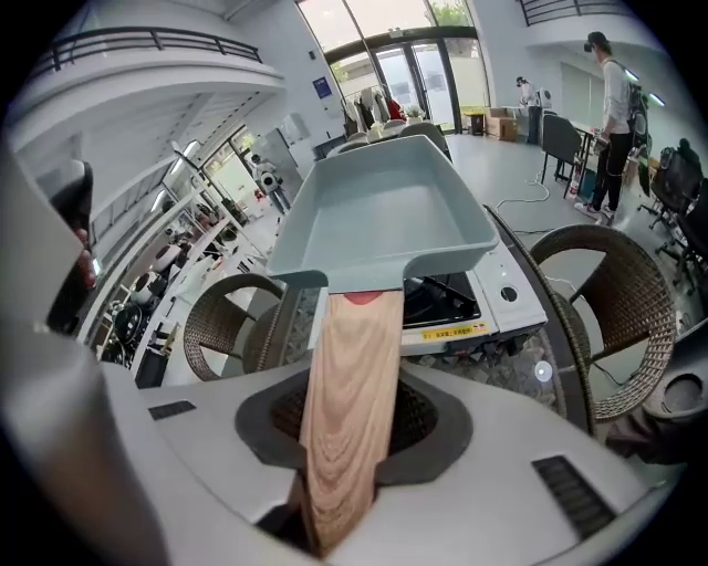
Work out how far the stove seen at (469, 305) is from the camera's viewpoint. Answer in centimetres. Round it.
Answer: 19 centimetres
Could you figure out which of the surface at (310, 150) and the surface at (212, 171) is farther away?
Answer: the surface at (212, 171)
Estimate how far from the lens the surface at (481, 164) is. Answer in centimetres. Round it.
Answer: 188 centimetres
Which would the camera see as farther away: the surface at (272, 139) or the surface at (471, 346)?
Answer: the surface at (272, 139)
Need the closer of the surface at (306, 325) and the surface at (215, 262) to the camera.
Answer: the surface at (306, 325)
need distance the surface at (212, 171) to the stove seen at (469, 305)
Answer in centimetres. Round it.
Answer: 713 centimetres
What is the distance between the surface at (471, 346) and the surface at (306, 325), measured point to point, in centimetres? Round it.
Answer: 34 centimetres
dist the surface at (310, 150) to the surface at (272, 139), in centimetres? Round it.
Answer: 99 centimetres
